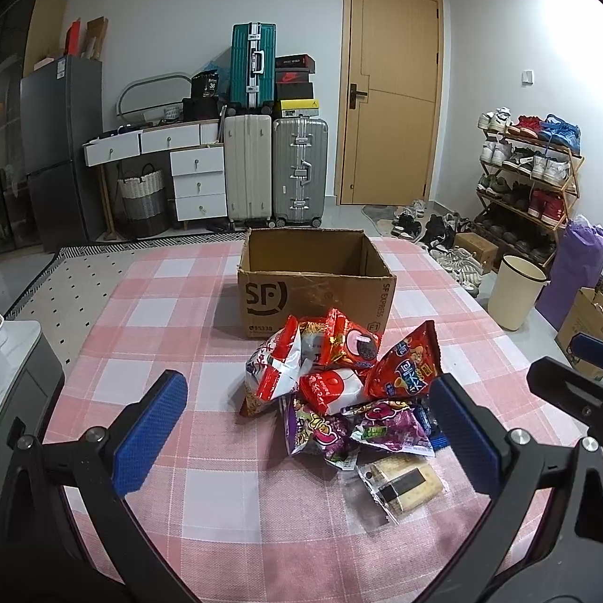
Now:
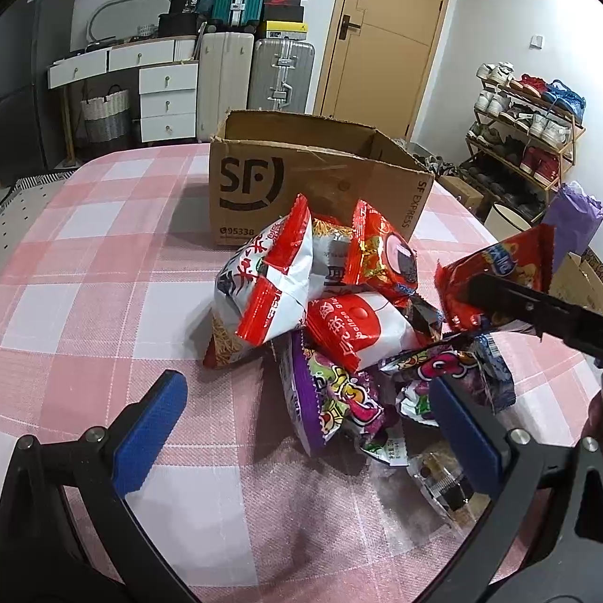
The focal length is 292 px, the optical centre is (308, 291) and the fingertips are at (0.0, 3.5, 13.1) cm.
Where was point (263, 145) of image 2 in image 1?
[271, 274]
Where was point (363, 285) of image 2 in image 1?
[336, 364]
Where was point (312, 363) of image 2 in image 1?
[299, 412]
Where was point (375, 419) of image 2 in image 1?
[333, 443]
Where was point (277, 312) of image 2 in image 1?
[278, 384]
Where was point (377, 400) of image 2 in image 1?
[340, 433]
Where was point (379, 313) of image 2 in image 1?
[345, 380]
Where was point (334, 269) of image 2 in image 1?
[318, 355]
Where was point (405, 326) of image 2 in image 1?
[360, 388]
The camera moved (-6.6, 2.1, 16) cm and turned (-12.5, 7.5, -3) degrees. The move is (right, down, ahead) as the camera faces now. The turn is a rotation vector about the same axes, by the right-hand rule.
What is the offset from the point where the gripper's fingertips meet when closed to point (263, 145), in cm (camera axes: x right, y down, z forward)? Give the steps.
Same point in image 1: (271, 274)
Lens distortion: too large to triangulate
Depth ≈ 27.2 cm
Right of the camera ≈ -4.7 cm
Down from the camera ≈ -15.1 cm
Offset = (right, down, depth) - fingertips = (-4.7, -15.1, 27.2) - (0.0, 3.5, 13.1) = (-4.7, -18.6, 14.1) cm
Between the fingers? no
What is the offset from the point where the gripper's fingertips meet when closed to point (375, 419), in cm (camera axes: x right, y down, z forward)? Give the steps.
Same point in image 1: (333, 443)
Lens distortion: noticeable, but triangulation still works here
Without the rotation = (333, 443) rotated by (12.5, -7.5, 3) degrees = (288, 369)
Shift in x = 288 - 375 = -87 px
Pixels from centre = 288 - 308 = -20 px
Depth = (focal length · move right - pixels from centre · move ahead) / shift = (292 · (-6.6) - (-20) · 16) / (-87) = (-1927.2 - (-320)) / (-87) = -1607.2 / (-87) = 18.5 cm
Right of the camera ≈ 4.7 cm
Down from the camera ≈ 8.9 cm
Offset = (right, down, depth) - fingertips = (4.7, 8.9, 18.5) - (0.0, 3.5, 13.1) = (4.7, 5.4, 5.4) cm
Between the fingers? no
